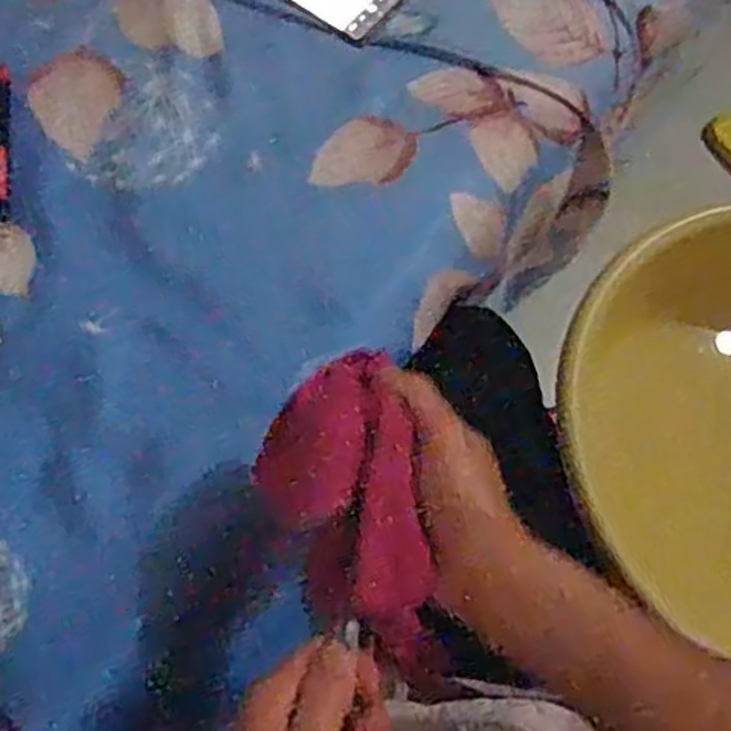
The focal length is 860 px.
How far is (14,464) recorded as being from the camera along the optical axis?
553 millimetres

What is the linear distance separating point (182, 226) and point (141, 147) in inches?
2.93

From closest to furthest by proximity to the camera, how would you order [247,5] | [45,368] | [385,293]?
[45,368] < [385,293] < [247,5]

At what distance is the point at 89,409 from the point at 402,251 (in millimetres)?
256

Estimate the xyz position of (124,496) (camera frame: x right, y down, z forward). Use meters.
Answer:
(-0.158, 0.083, 0.560)

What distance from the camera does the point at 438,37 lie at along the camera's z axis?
2.305 feet

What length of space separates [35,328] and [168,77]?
233mm

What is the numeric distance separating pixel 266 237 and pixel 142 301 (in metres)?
0.105

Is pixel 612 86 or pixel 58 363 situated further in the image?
pixel 612 86

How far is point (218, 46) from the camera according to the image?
0.680m

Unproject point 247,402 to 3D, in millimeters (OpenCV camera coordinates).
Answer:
(-83, 23, 597)

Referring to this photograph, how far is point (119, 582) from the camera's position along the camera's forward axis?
52.8cm

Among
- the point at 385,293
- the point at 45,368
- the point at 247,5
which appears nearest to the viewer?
the point at 45,368

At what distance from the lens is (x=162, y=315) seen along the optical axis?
0.607 meters

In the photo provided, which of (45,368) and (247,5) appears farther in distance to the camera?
(247,5)

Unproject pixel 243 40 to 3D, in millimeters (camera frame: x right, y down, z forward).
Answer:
(-103, -273, 687)

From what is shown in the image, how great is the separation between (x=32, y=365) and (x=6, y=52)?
27.6cm

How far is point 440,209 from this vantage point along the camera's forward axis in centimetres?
66.2

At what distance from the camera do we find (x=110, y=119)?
2.109ft

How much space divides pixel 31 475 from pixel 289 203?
27.1cm

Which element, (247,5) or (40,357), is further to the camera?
(247,5)

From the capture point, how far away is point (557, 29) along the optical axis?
72.0 centimetres

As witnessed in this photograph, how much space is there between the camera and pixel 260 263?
2.074ft
